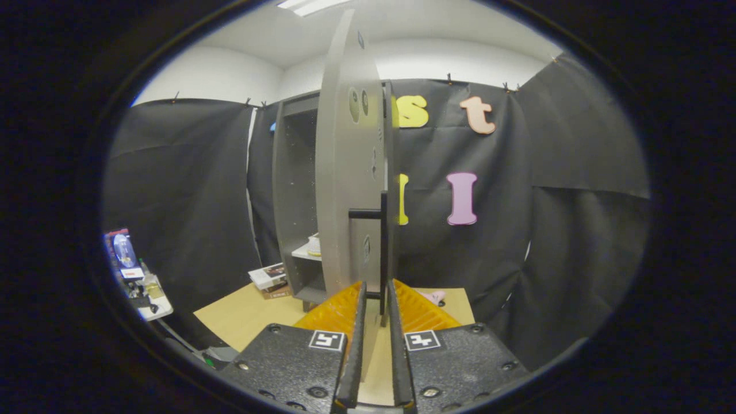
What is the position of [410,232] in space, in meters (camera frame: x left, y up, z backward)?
(-0.212, -0.112, -1.039)

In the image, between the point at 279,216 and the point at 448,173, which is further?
the point at 448,173

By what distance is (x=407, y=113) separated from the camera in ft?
3.068

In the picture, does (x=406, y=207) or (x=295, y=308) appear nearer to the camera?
(x=295, y=308)

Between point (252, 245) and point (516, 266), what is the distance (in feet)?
5.706

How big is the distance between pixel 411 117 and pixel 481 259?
1040mm

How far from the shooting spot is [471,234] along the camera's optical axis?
958 mm

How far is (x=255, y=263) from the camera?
110.3cm

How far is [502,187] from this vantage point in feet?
2.846

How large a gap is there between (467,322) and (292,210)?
88.2cm

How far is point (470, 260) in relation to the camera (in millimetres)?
980

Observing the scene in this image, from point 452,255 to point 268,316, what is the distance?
3.353ft

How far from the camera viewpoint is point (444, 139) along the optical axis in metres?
0.914

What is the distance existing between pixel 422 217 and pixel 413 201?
112 mm

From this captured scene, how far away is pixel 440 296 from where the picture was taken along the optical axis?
832mm

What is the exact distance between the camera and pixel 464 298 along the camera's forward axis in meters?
0.815

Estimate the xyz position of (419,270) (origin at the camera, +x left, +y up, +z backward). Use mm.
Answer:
(-278, -384, -1060)

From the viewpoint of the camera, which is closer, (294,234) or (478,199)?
(294,234)

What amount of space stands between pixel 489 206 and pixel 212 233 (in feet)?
5.281

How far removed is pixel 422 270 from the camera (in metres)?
1.056

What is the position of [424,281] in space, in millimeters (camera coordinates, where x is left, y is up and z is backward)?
(-317, -472, -1064)
